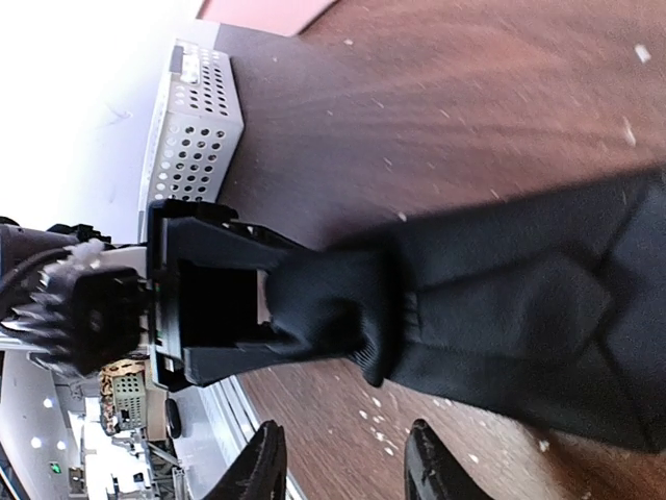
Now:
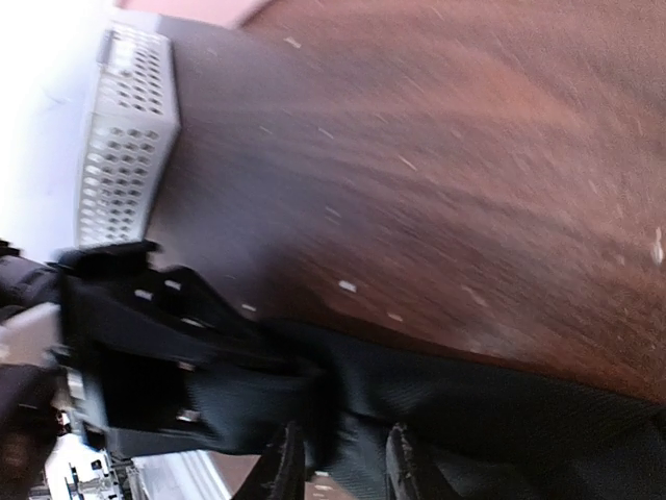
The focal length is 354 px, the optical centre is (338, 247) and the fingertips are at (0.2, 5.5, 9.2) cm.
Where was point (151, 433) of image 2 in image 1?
[224, 350]
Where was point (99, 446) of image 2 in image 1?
[170, 381]
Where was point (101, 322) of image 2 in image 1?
[186, 244]
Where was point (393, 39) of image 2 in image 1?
[427, 28]
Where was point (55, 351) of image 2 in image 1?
[142, 283]
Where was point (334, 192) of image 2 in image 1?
[389, 147]
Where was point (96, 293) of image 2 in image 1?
[182, 224]
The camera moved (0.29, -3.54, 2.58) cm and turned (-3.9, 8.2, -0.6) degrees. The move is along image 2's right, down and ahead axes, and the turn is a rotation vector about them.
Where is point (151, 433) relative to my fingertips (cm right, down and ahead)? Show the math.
Match in image 1: (224, 350)
Lens distortion: too large to triangulate
Estimated depth ≈ 11.9 cm
Right of the camera ≈ -7.8 cm
Down from the camera ≈ 7.7 cm
Offset = (right, down, depth) - fingertips = (-7.8, 7.7, 11.9) - (0.2, 5.5, 9.2) = (-8.0, 2.2, 2.7) cm
Between the fingers? no
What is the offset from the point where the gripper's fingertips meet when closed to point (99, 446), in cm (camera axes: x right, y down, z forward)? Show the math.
Match in image 1: (170, 381)
Lens distortion: too large to triangulate
Estimated depth ≈ 12.7 cm
Right of the camera ≈ -11.7 cm
Down from the camera ≈ 9.7 cm
Offset = (right, down, depth) - fingertips = (-11.7, 9.7, 12.7) - (0.2, 5.5, 9.2) = (-11.9, 4.2, 3.5) cm
Between the fingers? no
